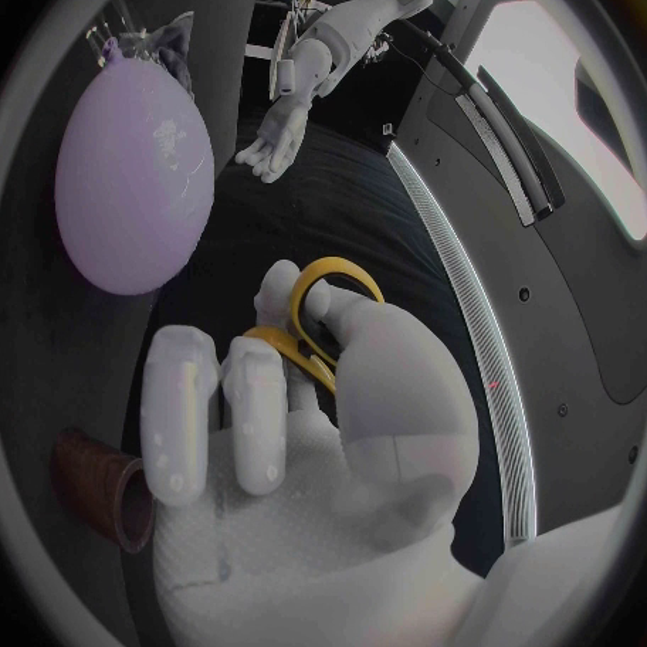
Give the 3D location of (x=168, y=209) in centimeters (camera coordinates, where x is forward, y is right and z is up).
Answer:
(10.3, -11.4, 6.7)

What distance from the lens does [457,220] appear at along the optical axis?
1332mm

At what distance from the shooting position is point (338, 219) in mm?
1156

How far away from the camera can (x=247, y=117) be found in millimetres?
1522

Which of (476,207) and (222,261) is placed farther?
(476,207)

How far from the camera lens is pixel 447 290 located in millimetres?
1344

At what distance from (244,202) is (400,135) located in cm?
250.1

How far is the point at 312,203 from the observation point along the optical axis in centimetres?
112.9

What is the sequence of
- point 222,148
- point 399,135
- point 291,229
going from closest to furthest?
1. point 222,148
2. point 291,229
3. point 399,135

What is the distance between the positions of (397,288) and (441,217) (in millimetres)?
977

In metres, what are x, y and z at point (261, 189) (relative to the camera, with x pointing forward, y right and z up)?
(1.018, -0.373, 0.653)

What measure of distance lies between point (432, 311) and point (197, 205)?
1.31 metres

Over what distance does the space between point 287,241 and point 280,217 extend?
0.16 metres

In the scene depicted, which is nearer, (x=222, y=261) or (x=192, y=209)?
(x=192, y=209)

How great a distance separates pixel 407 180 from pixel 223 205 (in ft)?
6.81

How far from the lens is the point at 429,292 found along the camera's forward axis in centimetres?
122.5

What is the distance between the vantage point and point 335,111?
6.495ft

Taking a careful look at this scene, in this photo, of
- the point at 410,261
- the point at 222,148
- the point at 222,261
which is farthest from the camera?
the point at 410,261

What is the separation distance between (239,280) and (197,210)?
2.077 feet

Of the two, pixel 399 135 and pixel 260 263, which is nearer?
pixel 260 263

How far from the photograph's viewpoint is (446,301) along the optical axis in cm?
127.1

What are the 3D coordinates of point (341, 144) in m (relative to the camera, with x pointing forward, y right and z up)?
(1.935, 0.227, 1.747)

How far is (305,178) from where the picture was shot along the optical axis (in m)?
1.25
